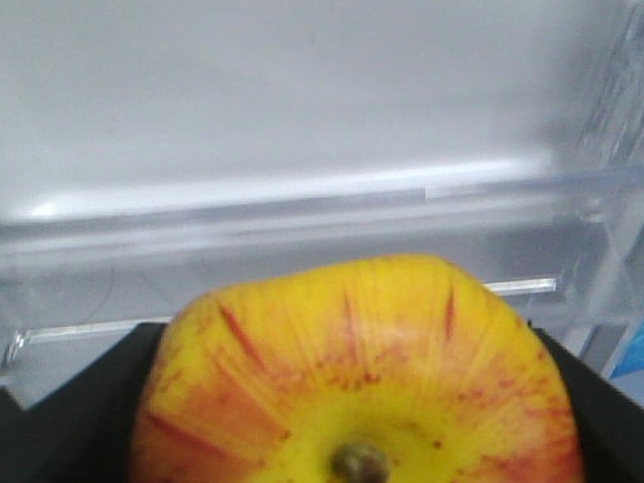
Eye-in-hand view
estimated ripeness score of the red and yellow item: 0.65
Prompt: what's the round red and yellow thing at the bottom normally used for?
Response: eating

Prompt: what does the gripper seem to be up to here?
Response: picking up or moving a fruit

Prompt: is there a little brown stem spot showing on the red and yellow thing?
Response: yes, near the bottom edge

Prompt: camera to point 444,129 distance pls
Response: Looks like 29.6 centimeters.

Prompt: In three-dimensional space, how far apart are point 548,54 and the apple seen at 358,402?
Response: Roughly 23.3 centimeters in a straight line.

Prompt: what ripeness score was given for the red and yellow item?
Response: its estimated ripeness score is 0.65.

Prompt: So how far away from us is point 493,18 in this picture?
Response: It's 25.7 centimeters away.

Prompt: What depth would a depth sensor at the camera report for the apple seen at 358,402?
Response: Looks like 8.3 centimeters.

